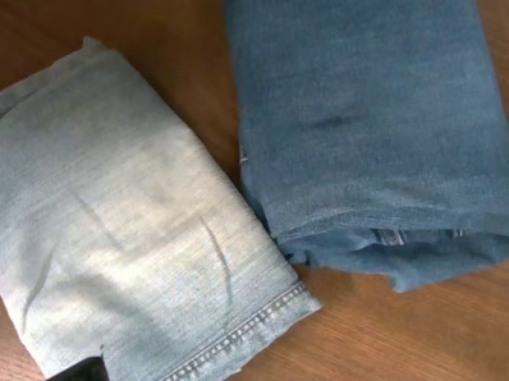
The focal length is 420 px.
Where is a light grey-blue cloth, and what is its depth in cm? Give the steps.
Pixel: (145, 276)
Endpoints: (8, 311), (213, 163)
Size in the image = sqrt((213 - 8)^2 + (311 - 163)^2) = 253 px
Real size: about 15.8 cm
Distance from the camera = focal length * real size / size in the image = 420 * 15.8 / 253 = 26.2 cm
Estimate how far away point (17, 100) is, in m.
0.28
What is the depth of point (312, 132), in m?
0.27
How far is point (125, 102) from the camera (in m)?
0.29
